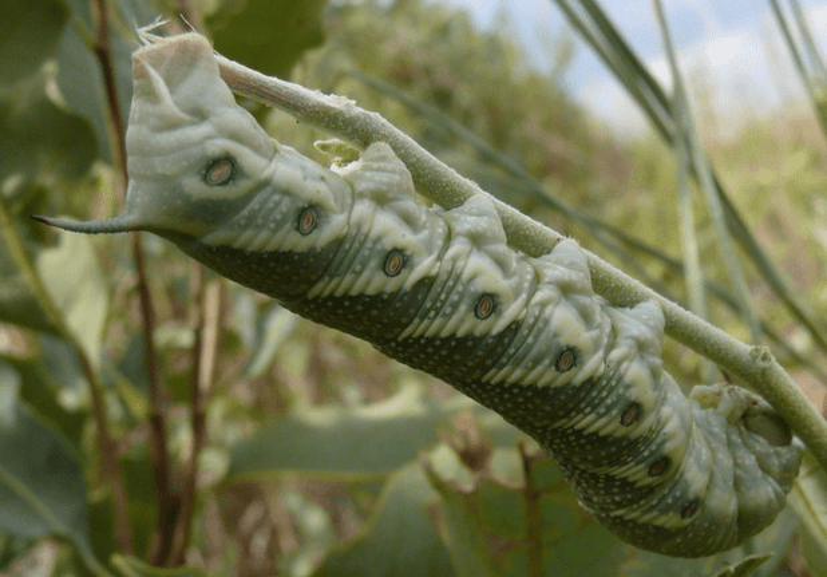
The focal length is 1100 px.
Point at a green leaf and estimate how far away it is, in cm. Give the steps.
Position in the image: (345, 439)
Opposite edges: (230, 461), (498, 418)
Apparent span = sqrt((498 - 230)**2 + (461 - 418)**2) = 271 px
Real span ~ 4.2 cm
Distance = focal length * real span / apparent span = 1100 * 4.2 / 271 = 17.0 cm
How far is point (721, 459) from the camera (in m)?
0.118
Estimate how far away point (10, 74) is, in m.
0.136
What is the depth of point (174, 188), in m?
0.092
